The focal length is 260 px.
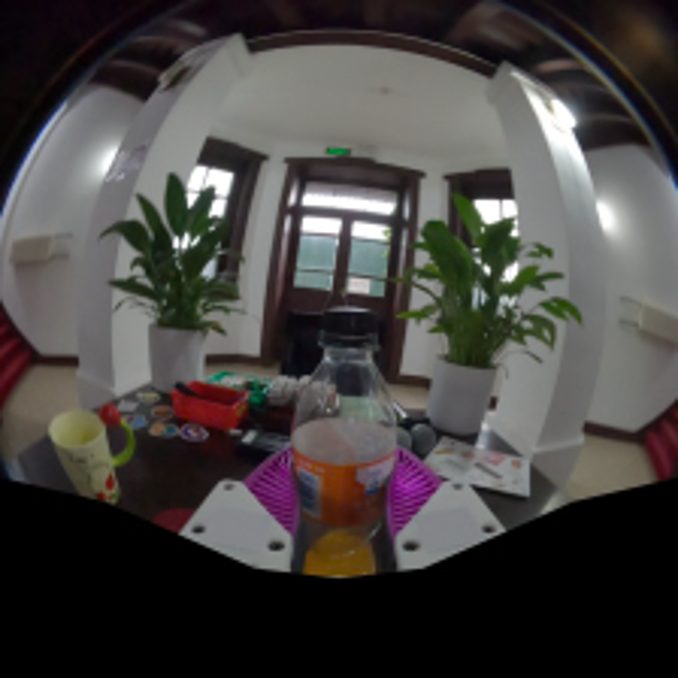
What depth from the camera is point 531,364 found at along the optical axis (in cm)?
103.0

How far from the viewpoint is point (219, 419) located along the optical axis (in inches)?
16.35

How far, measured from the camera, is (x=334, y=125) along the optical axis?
250.5 centimetres

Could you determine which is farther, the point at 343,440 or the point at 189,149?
the point at 189,149

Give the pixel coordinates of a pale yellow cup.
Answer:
(86, 455)

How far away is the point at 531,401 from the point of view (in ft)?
3.281

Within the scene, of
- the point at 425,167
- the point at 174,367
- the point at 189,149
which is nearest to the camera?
the point at 174,367

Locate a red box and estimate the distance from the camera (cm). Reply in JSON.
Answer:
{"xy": [210, 404], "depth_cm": 41.0}

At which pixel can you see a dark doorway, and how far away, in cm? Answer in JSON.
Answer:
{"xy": [343, 243], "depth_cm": 354.1}

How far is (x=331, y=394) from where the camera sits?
0.106 m

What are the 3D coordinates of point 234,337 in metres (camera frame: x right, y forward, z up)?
(-1.462, 3.447, 0.001)

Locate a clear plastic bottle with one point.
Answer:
[343,455]

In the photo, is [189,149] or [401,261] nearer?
[189,149]

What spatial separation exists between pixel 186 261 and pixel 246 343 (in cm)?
321.1

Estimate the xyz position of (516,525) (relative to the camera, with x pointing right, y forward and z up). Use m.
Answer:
(0.231, 0.213, -0.247)

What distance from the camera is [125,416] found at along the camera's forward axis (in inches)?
14.05

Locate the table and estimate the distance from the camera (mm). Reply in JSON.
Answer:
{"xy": [183, 479], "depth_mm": 261}

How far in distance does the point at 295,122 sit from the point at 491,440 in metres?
3.683

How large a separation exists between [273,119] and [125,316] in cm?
300.7

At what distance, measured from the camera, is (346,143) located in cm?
298.2

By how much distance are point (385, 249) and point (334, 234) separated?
75.3 centimetres

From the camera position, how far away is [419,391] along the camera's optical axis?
3256 millimetres
